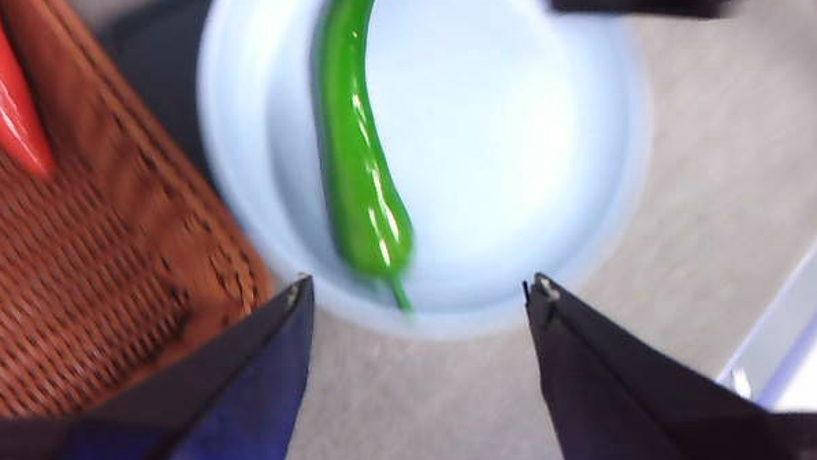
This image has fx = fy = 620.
If the hand keeps moving straight where it points, how far until the fingertips are level with the pepper at 4,104? Report lengths in cm.
Answer:
20.5 centimeters
Identify whether the brown wicker basket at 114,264 is left or right of the gripper in the image.
Answer:
left
Question for the scene: gripper goes 9 centimeters ahead in its facing direction — is the brown wicker basket still beyond it?
Answer:
yep
lateral delta fingertips to the pepper at 4,104
Report lengths in cm.
Answer:
left 21.5 centimeters
